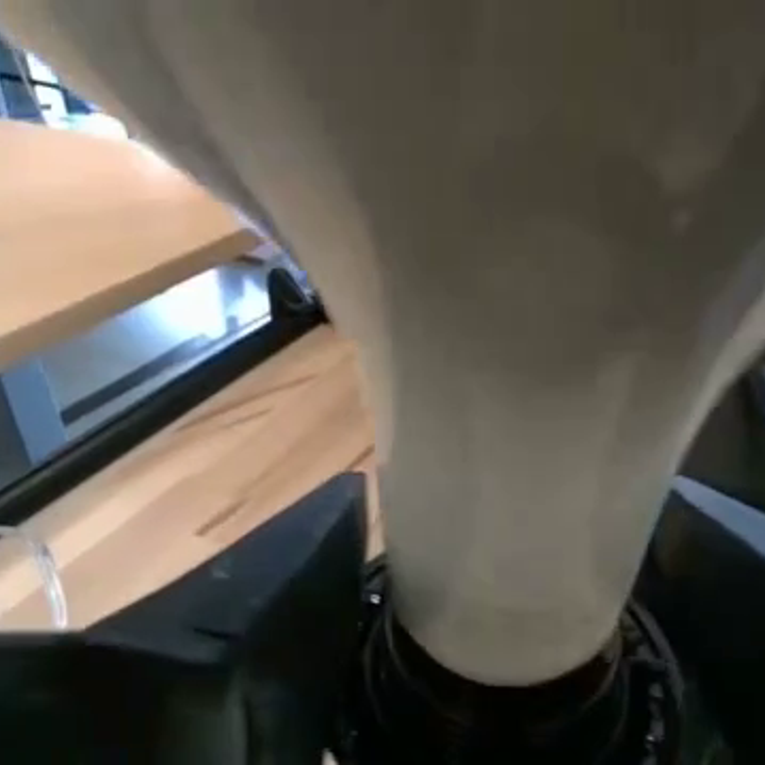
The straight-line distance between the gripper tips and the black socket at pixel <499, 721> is 3.5 centimeters.
